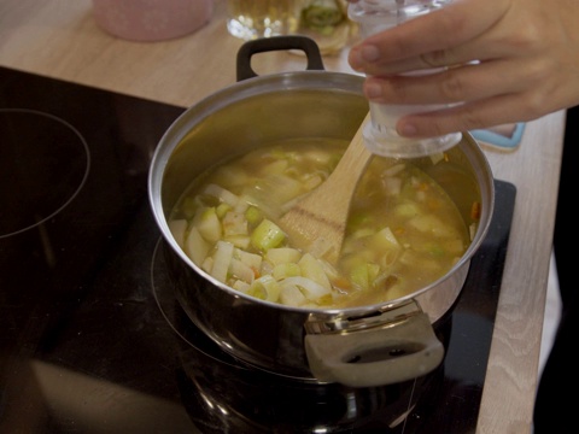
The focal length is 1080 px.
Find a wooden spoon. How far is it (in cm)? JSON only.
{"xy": [328, 205], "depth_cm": 82.0}
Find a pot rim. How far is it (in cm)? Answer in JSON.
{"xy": [296, 84], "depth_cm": 82.9}
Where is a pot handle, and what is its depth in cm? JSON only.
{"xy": [375, 353], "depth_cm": 66.4}
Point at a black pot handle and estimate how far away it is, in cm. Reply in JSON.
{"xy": [276, 46], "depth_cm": 82.5}
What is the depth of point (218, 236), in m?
0.814
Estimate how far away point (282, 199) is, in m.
0.868
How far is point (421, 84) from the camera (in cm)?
68.4
